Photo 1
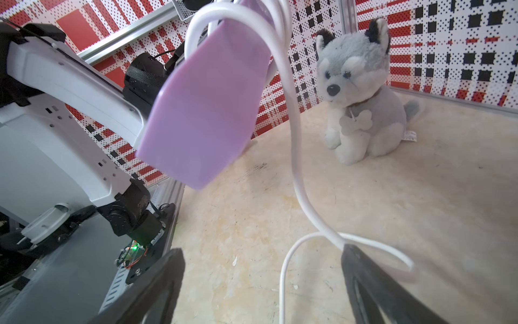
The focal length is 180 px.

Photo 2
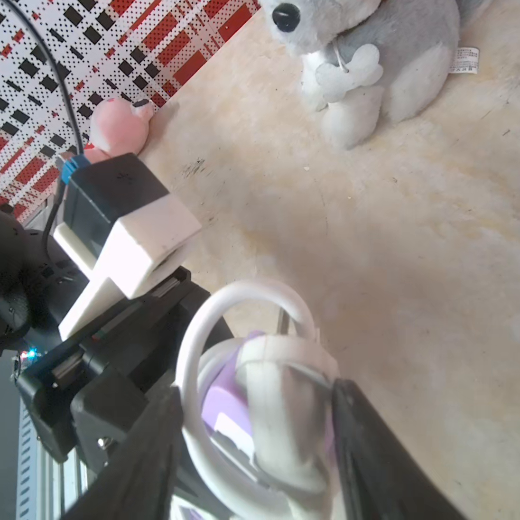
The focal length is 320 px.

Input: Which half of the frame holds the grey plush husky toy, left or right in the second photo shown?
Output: right
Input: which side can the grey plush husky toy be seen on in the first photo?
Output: right
